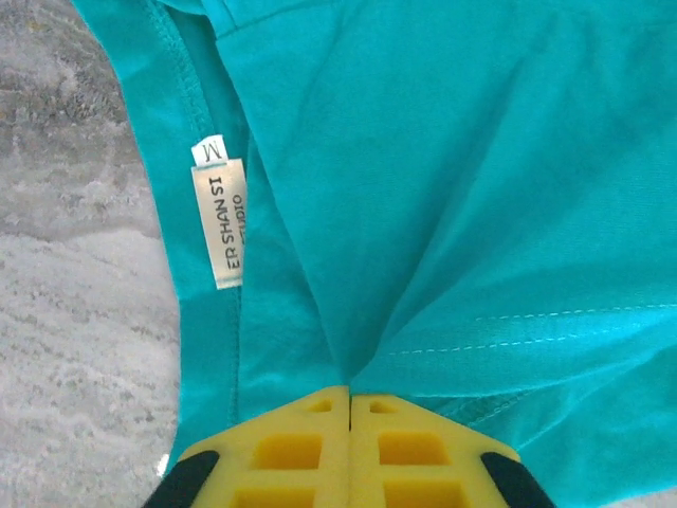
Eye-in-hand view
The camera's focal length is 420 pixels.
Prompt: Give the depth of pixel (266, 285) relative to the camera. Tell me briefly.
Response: In this image, the depth of pixel (266, 285) is roughly 13.0 centimetres.

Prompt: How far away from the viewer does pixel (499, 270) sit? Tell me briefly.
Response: The distance from the camera to pixel (499, 270) is 11.3 centimetres.

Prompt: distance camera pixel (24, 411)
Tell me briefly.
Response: Seen from the camera, pixel (24, 411) lies at a depth of 12.7 centimetres.

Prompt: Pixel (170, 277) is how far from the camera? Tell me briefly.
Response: Pixel (170, 277) appears at a camera distance of 13.2 centimetres.

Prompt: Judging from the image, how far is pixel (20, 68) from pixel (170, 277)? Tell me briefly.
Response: Pixel (170, 277) lies at a distance from pixel (20, 68) of about 7.5 centimetres.

